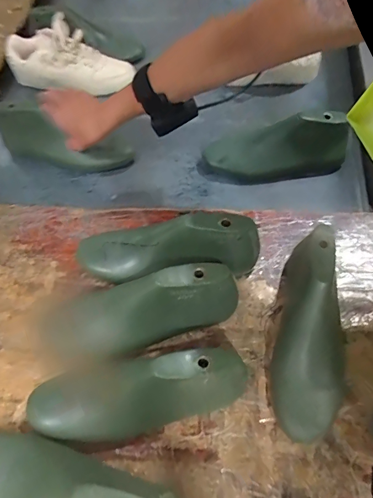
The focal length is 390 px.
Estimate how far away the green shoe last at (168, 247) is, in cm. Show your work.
Edges: (77, 251), (259, 241)
Actual size: about 24.5 cm
Size in pixels = sqrt((259 - 77)^2 + (251 - 241)^2) = 182 px
Depth = focal length * actual size / size in pixels = 390 * 24.5 / 182 = 52.5 cm
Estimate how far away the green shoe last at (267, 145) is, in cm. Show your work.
Edges: (201, 157), (348, 139)
Actual size: about 24.7 cm
Size in pixels = sqrt((348 - 201)^2 + (157 - 139)^2) = 148 px
Depth = focal length * actual size / size in pixels = 390 * 24.7 / 148 = 65.1 cm
